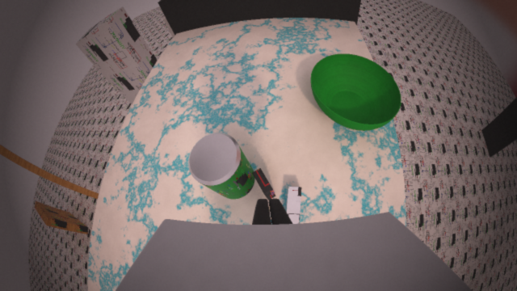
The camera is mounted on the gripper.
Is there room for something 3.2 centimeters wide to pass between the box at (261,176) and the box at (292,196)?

No

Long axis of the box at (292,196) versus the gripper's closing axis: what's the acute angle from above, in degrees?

83°

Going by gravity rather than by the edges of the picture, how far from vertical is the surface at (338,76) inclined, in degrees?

45°

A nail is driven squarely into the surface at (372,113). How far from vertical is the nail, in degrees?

35°

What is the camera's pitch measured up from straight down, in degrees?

27°

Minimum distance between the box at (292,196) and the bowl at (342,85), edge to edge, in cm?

12.2 centimeters

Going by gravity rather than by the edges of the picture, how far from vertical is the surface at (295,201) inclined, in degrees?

90°

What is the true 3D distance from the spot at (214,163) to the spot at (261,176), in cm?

7.4 centimeters

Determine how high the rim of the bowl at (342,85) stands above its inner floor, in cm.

6.8 centimeters

